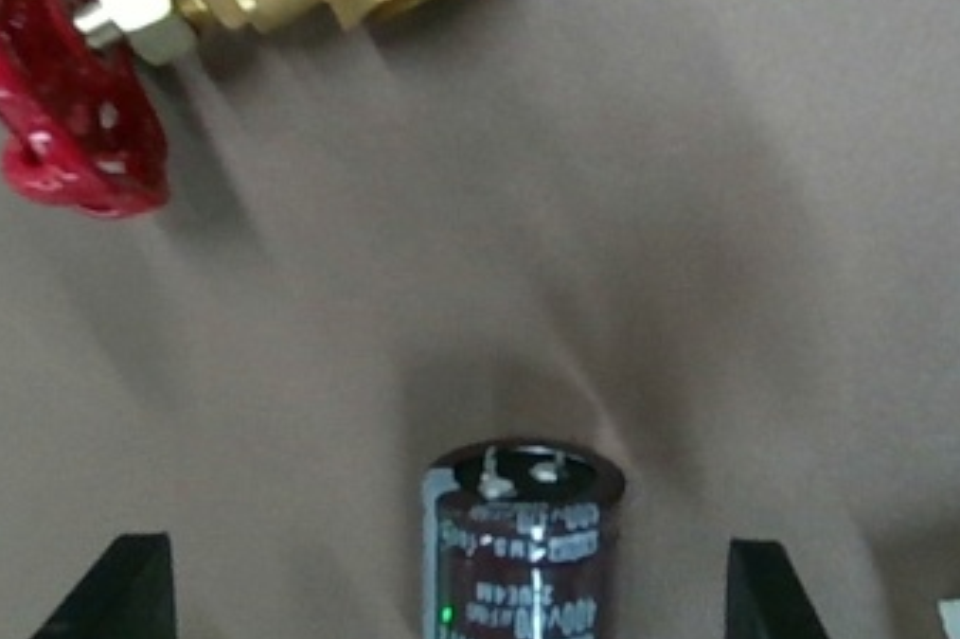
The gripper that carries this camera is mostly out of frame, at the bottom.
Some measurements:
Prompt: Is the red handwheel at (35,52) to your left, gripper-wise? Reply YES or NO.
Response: YES

